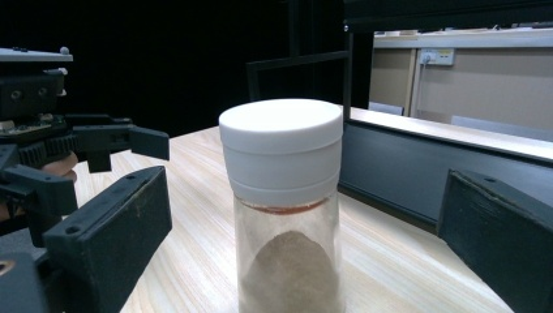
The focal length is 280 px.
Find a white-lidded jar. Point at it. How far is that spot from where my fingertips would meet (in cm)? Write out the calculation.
Where the fingertips would meet: pixel (298, 173), depth ≈ 11.2 cm
White-lidded jar: pixel (281, 133), depth ≈ 11.2 cm
Forward = object depth − fingertip depth = 11.2 − 11.2 = 0.0 cm
Right of the fingertips ≈ -0.7 cm
Down from the fingertips ≈ -1.6 cm
Total distance = √(forward² + right² + down²) = √(0.0² + (-0.7)² + (-1.6)²) = 1.7 cm
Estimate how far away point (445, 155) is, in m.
0.370
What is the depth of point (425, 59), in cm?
152.1
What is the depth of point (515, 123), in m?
1.321
